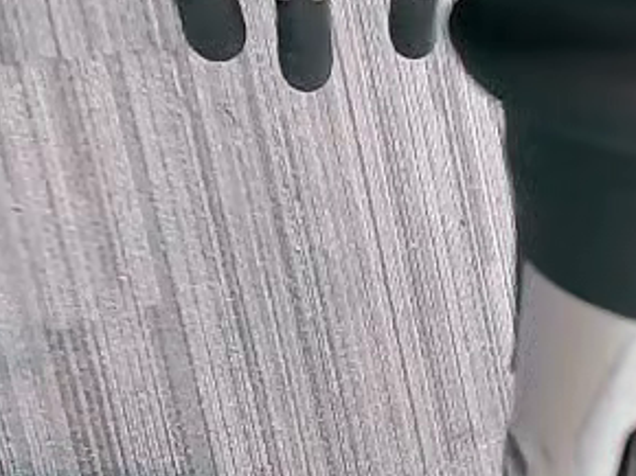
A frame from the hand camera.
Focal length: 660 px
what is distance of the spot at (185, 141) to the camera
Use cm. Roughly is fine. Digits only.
63
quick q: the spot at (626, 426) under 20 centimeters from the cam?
yes
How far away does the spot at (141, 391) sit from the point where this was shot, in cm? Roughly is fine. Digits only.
63
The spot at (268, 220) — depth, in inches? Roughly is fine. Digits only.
26
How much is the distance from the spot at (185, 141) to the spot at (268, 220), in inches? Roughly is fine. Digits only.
4
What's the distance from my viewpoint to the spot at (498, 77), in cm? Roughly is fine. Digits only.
6
